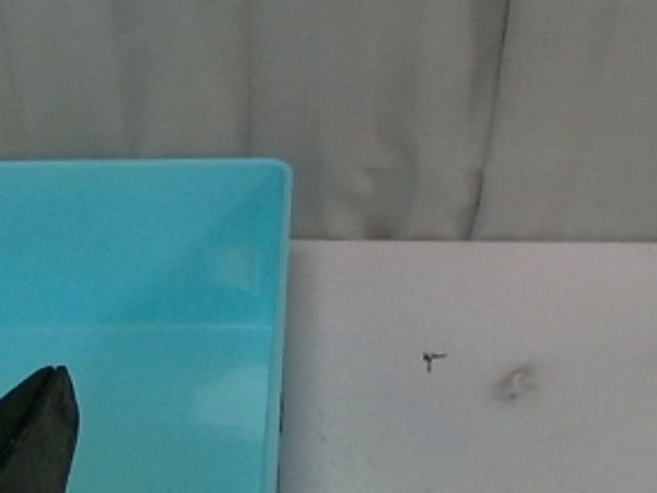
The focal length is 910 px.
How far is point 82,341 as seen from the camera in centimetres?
49.5

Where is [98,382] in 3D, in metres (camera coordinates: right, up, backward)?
(-0.117, -0.069, -0.469)

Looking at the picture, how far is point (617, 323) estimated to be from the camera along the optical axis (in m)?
0.515

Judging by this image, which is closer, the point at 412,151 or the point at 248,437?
the point at 248,437

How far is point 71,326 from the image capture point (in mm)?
503

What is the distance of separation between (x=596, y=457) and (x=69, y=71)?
1.087 feet

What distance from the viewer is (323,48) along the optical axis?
47.4 cm

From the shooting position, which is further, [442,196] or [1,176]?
[442,196]

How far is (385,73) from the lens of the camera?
48.7cm

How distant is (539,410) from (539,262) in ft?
0.421

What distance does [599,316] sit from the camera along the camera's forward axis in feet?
1.709

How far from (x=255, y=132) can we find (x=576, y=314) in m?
0.211

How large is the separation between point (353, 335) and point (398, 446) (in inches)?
3.29

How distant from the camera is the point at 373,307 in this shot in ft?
1.722

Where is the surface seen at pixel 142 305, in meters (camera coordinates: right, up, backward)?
(-0.101, -0.031, -0.497)

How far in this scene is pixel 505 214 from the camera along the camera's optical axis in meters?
0.558

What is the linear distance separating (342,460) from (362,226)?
176 mm

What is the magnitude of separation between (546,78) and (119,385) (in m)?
0.277

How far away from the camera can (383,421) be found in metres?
0.453

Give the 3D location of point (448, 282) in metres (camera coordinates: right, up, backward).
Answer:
(0.072, -0.021, -0.546)

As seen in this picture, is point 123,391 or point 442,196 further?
point 442,196
